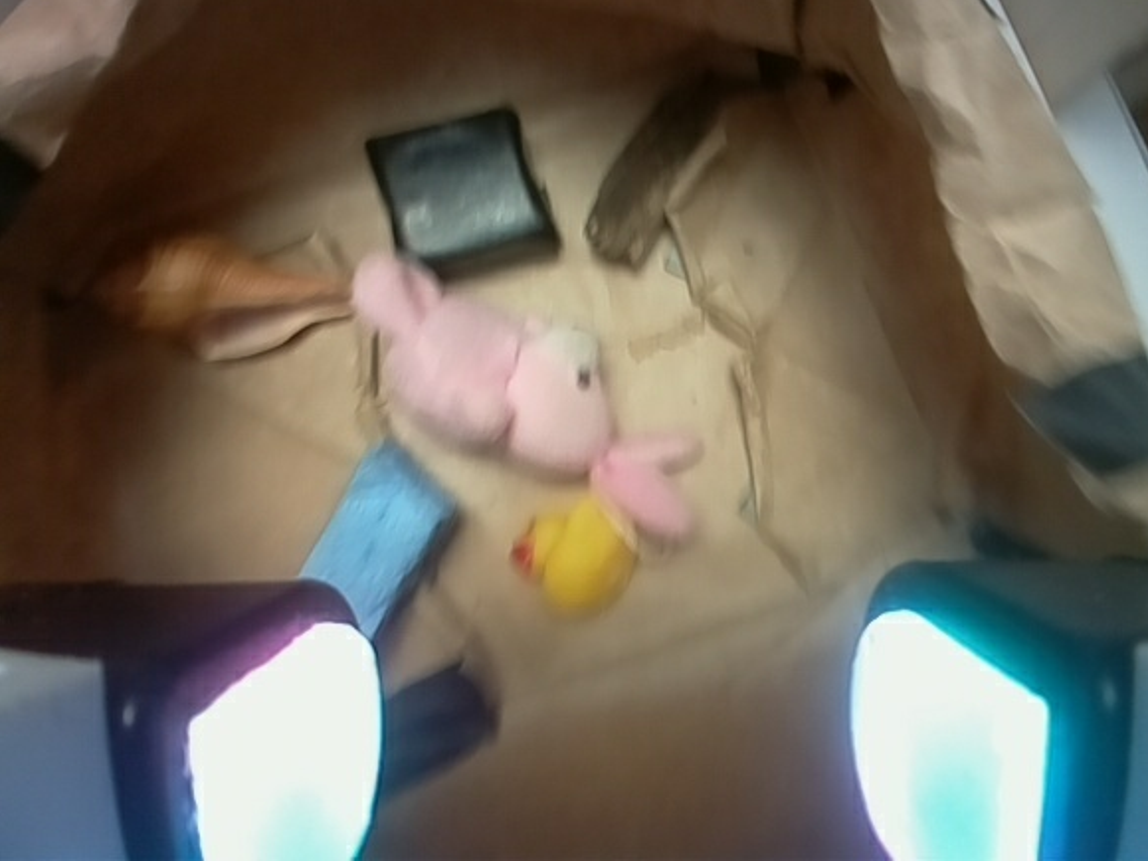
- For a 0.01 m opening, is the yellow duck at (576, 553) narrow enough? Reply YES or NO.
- NO.
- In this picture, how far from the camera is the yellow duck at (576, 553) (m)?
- 0.182 m.
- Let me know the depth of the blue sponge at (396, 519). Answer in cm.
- 17.5 cm.
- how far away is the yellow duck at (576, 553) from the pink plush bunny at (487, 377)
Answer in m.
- 0.055 m.
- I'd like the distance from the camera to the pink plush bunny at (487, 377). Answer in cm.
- 17.3 cm.
